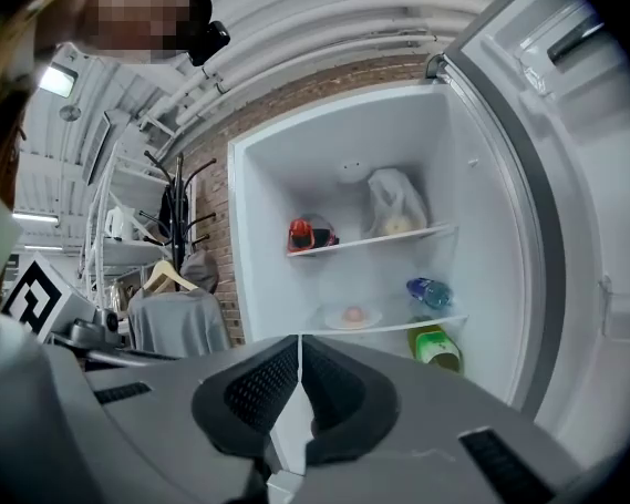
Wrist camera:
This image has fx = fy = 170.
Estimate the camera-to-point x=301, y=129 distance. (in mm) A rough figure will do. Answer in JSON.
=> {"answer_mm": 278}
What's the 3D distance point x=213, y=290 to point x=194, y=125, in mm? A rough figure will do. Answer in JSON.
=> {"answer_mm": 1519}
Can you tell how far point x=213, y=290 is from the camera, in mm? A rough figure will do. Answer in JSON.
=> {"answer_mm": 529}
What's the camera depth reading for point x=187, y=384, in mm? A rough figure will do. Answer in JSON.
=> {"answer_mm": 40}
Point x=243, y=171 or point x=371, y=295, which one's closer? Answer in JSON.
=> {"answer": "point x=243, y=171"}
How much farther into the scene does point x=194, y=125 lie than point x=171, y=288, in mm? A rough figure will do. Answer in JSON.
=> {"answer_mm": 548}
